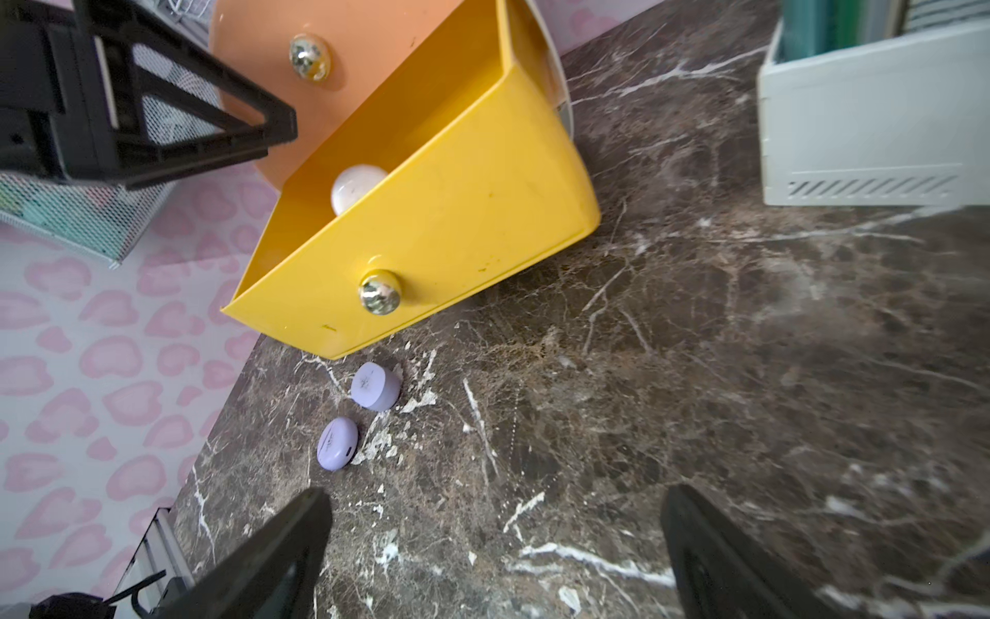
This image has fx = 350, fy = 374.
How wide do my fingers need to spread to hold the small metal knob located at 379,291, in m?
0.021
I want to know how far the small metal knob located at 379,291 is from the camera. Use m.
0.181
